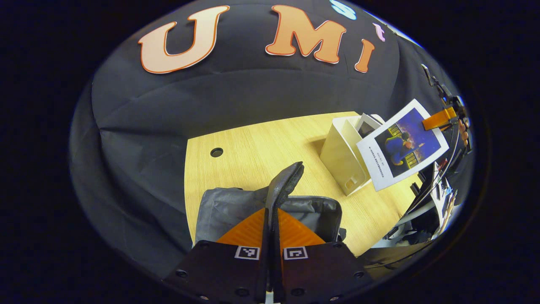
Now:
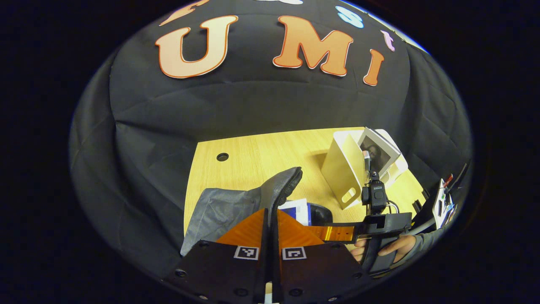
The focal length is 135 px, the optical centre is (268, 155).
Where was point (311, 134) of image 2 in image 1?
[305, 122]
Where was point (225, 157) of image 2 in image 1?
[220, 152]
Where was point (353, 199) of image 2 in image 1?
[356, 186]
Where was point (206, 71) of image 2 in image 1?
[192, 63]
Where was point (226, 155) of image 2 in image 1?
[220, 150]
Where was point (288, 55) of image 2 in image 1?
[282, 43]
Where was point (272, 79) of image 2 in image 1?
[264, 67]
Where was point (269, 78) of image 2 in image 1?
[261, 66]
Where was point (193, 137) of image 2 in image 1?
[183, 134]
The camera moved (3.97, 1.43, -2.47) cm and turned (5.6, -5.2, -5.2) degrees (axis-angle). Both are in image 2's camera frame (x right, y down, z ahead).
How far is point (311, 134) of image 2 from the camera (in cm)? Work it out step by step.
Match in image 1: (305, 122)
Lens distortion: too large to triangulate
Depth ≈ 74.8 cm
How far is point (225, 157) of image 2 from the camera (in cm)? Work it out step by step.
Match in image 1: (220, 152)
Lens distortion: small
With the camera's turn undone = (220, 152) rotated by (-5.6, 5.2, 5.2) degrees = (233, 161)
Shift in x = 233 - 225 = 8 px, too small to triangulate
Depth ≈ 59.5 cm
